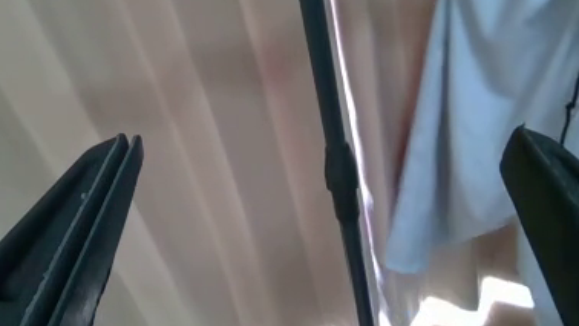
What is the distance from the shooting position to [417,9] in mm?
736

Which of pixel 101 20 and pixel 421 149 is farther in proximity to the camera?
pixel 421 149

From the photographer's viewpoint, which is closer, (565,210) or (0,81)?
(565,210)

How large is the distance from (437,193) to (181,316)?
1.841 feet

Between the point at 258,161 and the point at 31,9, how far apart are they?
0.409m

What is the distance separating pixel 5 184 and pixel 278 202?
1.479 feet

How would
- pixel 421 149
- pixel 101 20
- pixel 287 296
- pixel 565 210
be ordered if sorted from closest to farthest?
1. pixel 565 210
2. pixel 101 20
3. pixel 421 149
4. pixel 287 296

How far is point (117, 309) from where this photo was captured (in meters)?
0.991

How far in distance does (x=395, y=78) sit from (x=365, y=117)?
7.5cm

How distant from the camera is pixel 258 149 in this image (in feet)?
2.796

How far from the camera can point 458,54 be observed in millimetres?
746

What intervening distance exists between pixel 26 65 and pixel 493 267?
987mm

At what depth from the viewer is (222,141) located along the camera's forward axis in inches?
31.78

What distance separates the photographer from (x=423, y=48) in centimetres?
77.5

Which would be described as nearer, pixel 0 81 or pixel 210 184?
pixel 0 81

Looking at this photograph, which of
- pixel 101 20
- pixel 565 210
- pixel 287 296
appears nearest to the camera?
pixel 565 210

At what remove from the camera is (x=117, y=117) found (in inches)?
28.87

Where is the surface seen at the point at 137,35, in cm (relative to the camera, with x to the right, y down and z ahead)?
(-21.1, -17.6, 69.3)

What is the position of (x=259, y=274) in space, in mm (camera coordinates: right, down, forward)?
(-62, 225, 1016)

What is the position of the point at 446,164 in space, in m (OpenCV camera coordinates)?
(0.265, 0.002, 0.860)

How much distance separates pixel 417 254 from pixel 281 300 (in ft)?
1.003

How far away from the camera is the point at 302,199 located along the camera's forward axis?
3.112 ft

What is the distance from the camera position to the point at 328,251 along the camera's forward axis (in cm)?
102.7
